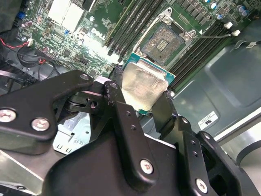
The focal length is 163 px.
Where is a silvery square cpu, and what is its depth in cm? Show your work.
Position in the image: (144, 85)
Opposite edges: (122, 72), (160, 95)
Size in the image = sqrt((160 - 122)^2 + (95 - 72)^2) = 44 px
Actual size: about 4.1 cm
Distance from the camera = focal length * actual size / size in the image = 163 * 4.1 / 44 = 15.2 cm
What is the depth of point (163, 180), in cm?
6.8
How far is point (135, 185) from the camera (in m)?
0.06
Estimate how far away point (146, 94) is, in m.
0.15
